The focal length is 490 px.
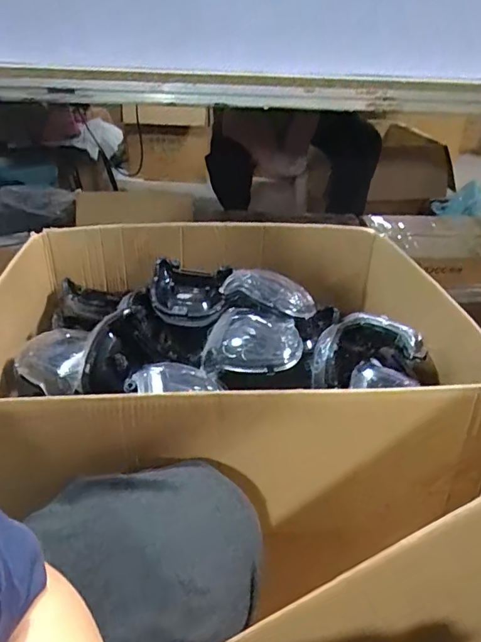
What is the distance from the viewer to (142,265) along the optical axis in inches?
37.65

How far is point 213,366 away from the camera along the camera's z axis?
667mm

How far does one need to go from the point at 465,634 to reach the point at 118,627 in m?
0.279

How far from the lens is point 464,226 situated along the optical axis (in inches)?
61.46

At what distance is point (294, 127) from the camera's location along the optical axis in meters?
1.629

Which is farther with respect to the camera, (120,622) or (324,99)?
(324,99)

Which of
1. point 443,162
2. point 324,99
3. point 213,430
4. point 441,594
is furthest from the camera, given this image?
point 443,162

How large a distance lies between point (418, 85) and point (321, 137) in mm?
806

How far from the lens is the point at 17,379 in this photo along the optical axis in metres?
0.673

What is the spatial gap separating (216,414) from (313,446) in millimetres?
114

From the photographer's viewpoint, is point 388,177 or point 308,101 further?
point 388,177

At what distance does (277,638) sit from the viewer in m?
0.372

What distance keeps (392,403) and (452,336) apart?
402 mm

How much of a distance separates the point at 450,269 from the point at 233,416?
3.506 feet

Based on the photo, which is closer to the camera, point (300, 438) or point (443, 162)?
point (300, 438)

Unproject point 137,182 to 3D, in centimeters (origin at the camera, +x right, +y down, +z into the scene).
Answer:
(-45.9, -61.5, 218.8)

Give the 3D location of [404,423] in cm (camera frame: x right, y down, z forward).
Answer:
(18.1, 11.3, 54.4)

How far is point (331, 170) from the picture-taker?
183.4 centimetres

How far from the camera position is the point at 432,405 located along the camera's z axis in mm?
538

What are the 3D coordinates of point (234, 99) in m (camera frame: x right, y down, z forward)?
(-0.010, -0.387, 0.861)

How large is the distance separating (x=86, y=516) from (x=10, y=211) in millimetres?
1126

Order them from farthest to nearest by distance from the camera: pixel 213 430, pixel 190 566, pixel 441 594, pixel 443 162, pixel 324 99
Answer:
pixel 443 162 > pixel 324 99 > pixel 213 430 > pixel 190 566 > pixel 441 594

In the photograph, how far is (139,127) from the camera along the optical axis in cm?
197.8
